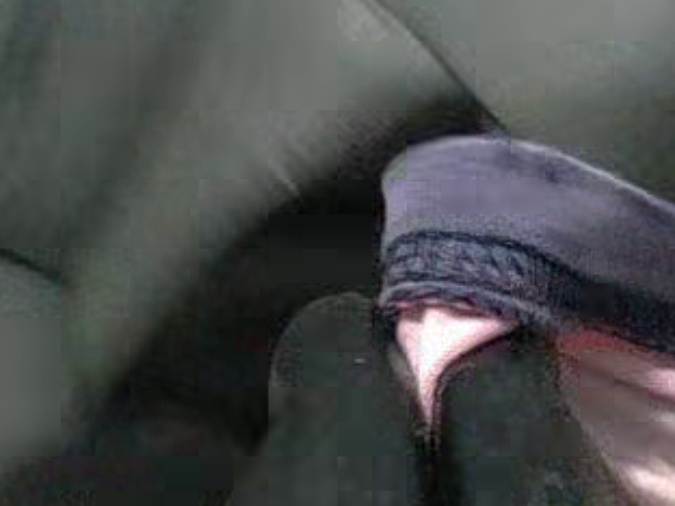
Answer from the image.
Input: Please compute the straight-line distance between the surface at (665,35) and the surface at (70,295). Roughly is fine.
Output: It's about 28 inches.
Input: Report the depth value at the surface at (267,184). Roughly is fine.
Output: The camera is 28 inches from the surface at (267,184).
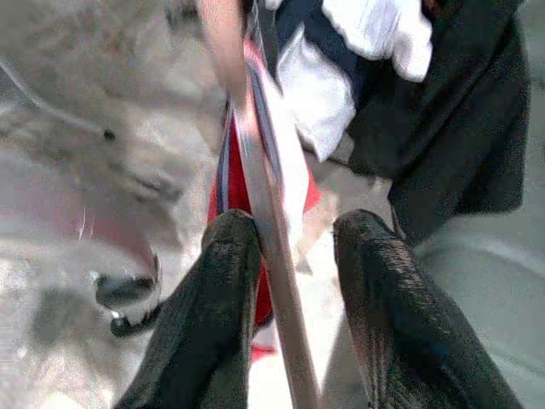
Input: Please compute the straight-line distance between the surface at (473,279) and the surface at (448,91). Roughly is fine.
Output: It's about 11 inches.
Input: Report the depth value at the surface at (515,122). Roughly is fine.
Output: The camera is 15 inches from the surface at (515,122).
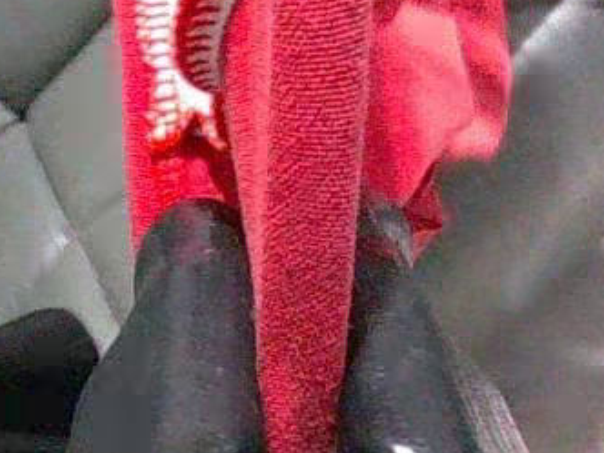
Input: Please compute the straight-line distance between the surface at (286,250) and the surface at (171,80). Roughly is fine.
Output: It's about 2 inches.
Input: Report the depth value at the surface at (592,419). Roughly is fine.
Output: The camera is 29 inches from the surface at (592,419).
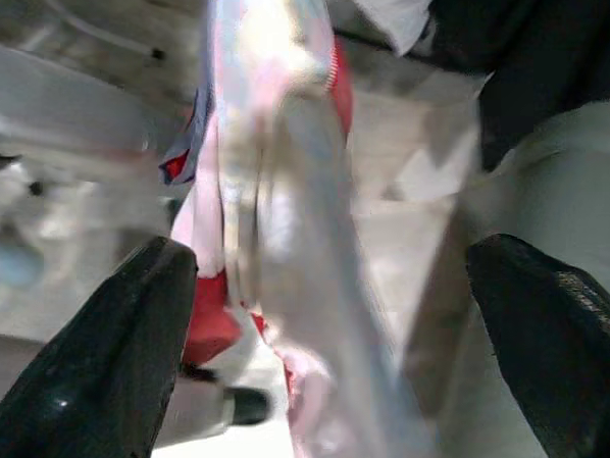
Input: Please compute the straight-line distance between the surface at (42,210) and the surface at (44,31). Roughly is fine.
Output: It's about 22 inches.
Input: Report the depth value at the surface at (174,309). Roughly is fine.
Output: The camera is 3 inches from the surface at (174,309).
